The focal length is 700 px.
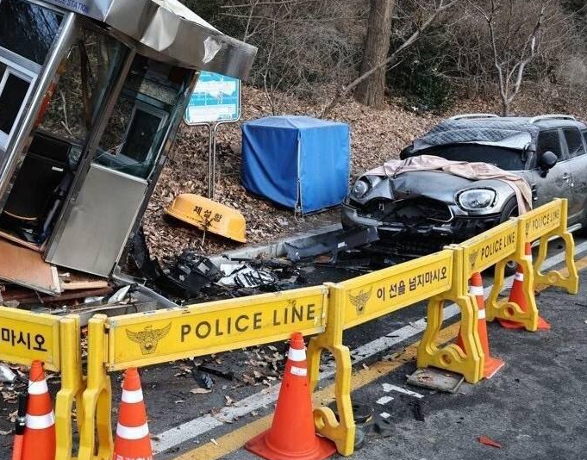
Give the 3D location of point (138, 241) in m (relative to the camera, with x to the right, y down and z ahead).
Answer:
(-1.62, 0.12, 7.23)

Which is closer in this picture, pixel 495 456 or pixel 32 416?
pixel 32 416

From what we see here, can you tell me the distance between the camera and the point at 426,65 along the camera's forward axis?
785 inches

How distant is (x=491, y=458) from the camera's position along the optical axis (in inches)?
168

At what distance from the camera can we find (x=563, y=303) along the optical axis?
7395mm

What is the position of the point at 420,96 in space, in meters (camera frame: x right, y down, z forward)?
(3.61, -3.81, 19.88)

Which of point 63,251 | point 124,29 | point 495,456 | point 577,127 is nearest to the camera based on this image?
point 495,456

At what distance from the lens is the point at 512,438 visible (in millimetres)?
4505

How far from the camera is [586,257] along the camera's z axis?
9361 millimetres

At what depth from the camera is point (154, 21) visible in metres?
5.21

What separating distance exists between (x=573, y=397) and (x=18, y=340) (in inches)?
153

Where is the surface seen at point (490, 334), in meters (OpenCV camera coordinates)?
(1.82, 0.97, 6.43)

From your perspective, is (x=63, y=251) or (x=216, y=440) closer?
(x=216, y=440)

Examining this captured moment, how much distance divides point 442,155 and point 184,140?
4814 mm

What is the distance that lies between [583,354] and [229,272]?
368 cm

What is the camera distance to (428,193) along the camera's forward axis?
25.7ft

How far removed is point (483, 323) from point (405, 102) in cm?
1461

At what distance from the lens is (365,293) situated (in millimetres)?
4520

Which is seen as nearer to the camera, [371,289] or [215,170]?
[371,289]

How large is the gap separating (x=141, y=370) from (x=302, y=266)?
3.51 meters

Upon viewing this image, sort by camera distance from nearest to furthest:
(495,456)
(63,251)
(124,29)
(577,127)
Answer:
(495,456) → (124,29) → (63,251) → (577,127)

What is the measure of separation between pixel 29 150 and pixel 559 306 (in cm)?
557

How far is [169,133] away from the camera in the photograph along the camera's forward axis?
21.5 ft
